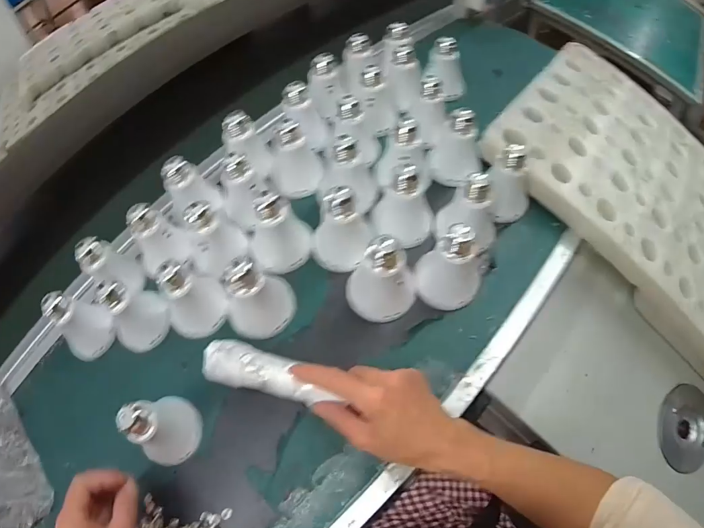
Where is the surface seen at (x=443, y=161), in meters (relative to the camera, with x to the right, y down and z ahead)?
(0.107, -0.121, 0.466)

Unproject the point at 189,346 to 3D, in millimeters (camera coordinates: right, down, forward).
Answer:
(-161, 80, 380)

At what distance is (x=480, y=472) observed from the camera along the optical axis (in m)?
0.275

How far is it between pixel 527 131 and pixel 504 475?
37.5 cm

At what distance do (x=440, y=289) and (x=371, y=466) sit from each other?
17.5 centimetres

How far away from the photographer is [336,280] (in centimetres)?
41.1

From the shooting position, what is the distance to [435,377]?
1.187 feet

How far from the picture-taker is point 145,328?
376 mm

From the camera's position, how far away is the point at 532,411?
400 millimetres

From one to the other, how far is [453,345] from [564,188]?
22.5 centimetres

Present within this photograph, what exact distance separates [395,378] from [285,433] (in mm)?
117

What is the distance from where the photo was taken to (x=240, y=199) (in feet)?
1.328

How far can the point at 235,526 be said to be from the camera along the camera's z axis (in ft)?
0.974

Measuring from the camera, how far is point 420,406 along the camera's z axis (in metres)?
0.299

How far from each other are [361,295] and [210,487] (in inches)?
9.06

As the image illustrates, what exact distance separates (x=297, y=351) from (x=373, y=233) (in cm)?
14.4

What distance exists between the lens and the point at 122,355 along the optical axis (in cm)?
37.7

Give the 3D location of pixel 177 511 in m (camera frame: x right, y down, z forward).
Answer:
(-0.158, 0.223, 0.302)
